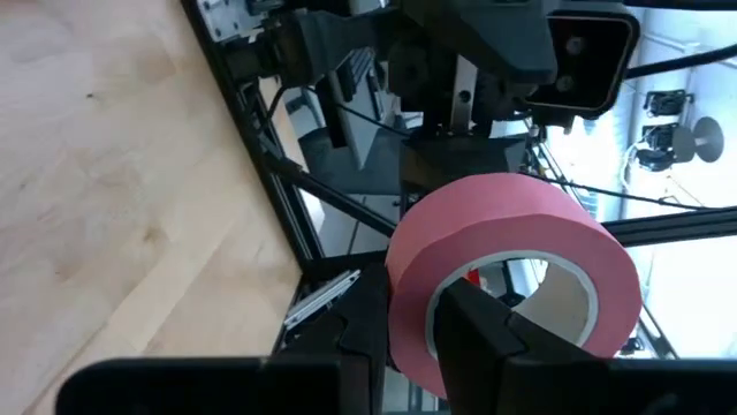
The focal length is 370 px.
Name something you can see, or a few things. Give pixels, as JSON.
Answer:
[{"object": "roll", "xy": [506, 283]}]

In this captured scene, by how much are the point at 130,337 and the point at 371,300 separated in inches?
13.00

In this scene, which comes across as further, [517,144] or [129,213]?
[129,213]

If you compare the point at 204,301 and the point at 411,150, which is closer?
the point at 411,150

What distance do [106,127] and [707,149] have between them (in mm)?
2721

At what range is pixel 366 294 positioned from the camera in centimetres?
8.3

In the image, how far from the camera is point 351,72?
2.683ft

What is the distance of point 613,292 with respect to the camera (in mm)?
92

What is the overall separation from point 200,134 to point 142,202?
12.6 cm

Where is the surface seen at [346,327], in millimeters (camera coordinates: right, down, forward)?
(-5, 21, 68)

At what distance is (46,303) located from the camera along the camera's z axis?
0.853ft

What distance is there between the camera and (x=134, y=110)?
0.354 metres

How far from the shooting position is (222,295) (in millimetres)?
446

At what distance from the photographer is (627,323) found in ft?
0.311

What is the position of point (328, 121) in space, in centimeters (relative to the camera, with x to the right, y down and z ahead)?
(-9.9, -20.6, 85.9)

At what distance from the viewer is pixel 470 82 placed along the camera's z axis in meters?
0.176

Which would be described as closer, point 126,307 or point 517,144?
point 517,144

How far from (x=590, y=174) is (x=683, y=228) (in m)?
4.009
